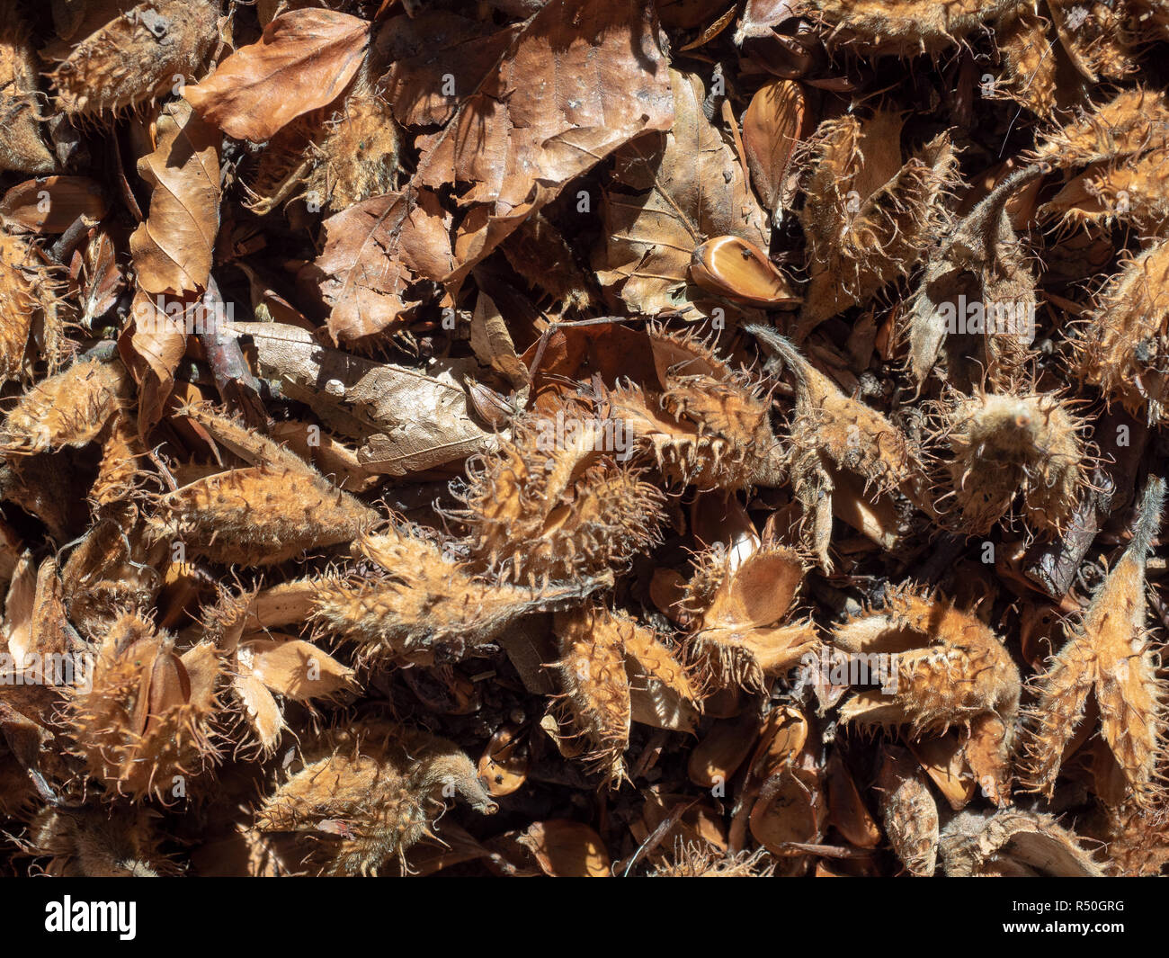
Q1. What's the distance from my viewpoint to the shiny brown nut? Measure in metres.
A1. 0.164 m.

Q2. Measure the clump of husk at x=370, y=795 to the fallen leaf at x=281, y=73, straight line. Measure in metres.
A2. 0.090 m.

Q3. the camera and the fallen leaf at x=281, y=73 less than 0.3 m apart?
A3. Yep.

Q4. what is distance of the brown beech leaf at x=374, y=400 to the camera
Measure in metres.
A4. 0.166 m.

